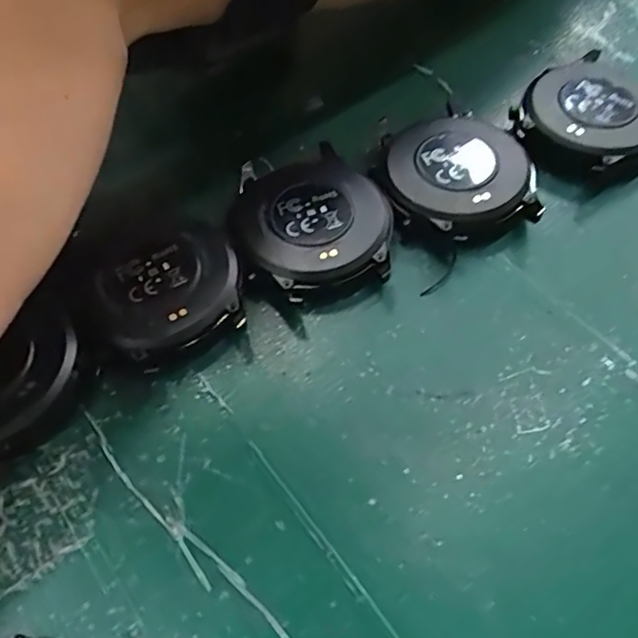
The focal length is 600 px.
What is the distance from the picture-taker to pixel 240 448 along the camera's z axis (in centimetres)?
14.4

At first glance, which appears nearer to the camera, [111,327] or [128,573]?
[128,573]

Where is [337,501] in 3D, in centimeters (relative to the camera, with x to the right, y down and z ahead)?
(0.4, 4.2, 13.6)

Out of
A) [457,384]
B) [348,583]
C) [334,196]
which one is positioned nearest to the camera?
[348,583]

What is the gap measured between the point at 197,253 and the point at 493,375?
3.33 inches

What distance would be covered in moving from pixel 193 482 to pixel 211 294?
4.8 centimetres

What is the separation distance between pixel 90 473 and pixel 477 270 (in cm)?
11.4

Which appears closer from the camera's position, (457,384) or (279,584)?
(279,584)

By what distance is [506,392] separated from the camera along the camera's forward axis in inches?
5.82

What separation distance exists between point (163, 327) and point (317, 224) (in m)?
0.050

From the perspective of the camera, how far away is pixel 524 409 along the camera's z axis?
14.6 centimetres

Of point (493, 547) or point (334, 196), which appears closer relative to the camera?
point (493, 547)

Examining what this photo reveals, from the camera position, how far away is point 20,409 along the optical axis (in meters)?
0.143

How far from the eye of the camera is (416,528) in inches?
5.19

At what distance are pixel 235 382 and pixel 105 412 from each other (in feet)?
0.109

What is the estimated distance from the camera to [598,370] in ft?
0.485

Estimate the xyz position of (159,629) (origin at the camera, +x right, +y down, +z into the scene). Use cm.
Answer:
(-3.3, 6.5, 12.4)

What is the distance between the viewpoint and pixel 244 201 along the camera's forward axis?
0.175 metres

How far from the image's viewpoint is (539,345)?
15.3 centimetres

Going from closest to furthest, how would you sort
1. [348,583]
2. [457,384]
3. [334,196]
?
[348,583]
[457,384]
[334,196]

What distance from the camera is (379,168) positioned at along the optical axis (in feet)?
0.597

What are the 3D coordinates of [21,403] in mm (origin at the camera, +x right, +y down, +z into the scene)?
(-71, 20, 143)

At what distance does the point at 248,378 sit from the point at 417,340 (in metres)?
0.046
